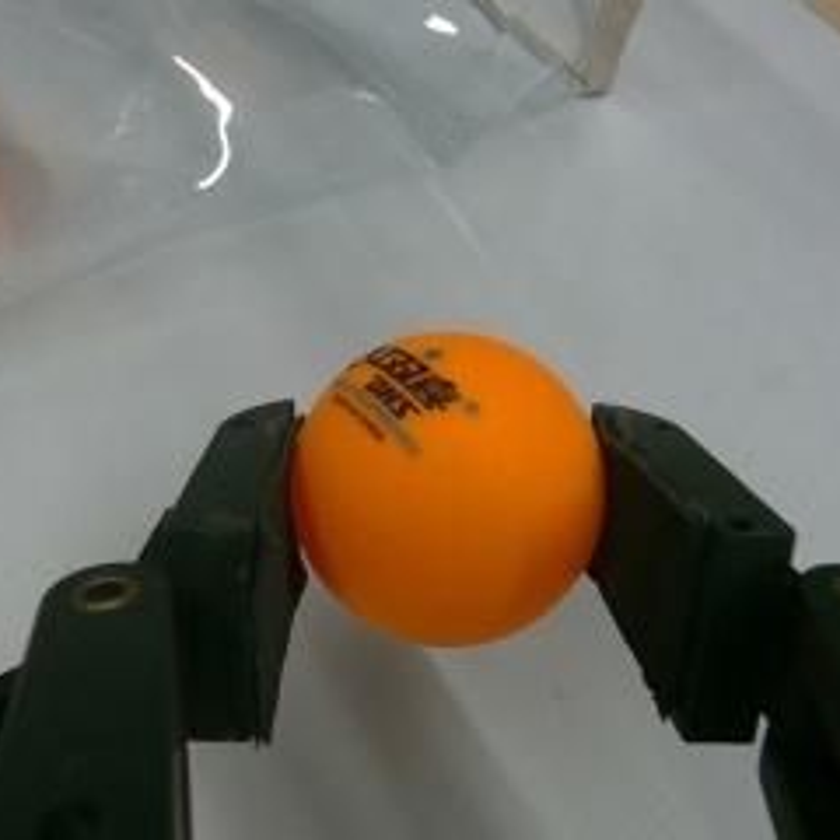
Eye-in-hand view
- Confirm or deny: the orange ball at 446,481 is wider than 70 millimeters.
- no
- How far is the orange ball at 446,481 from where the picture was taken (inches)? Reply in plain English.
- From where the picture was taken, the orange ball at 446,481 is about 2.7 inches away.
